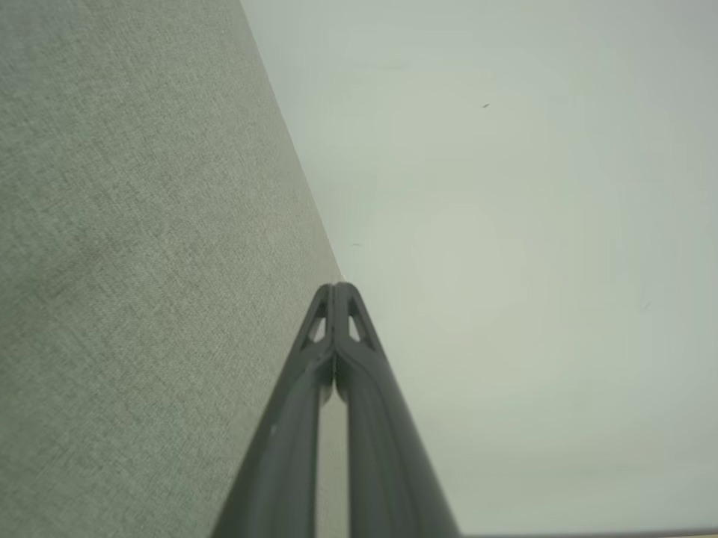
Give me the range from the camera to pixel (138,482). (Unit: centimetres) A rough figure will do. Around 15 cm.
Give me the range from the camera to pixel (23,273). (Unit: centimetres) A rough figure will do. Around 12 cm.
Give me the range from the camera to pixel (194,89). (Unit: centimetres) A rough figure will do. Around 26 cm.
Give me the range from the camera to pixel (246,192). (Unit: centimetres) A rough figure will do. Around 31 cm.
